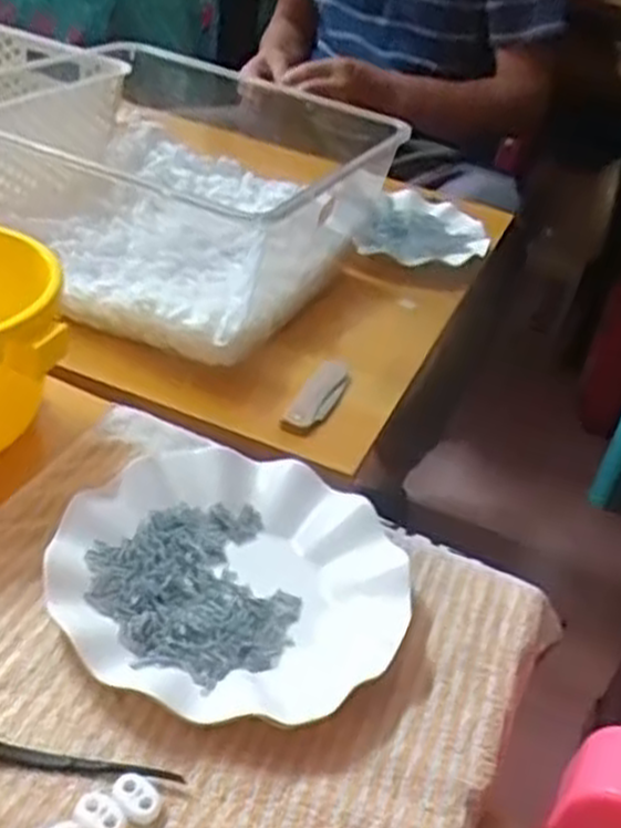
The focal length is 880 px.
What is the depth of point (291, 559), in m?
0.46
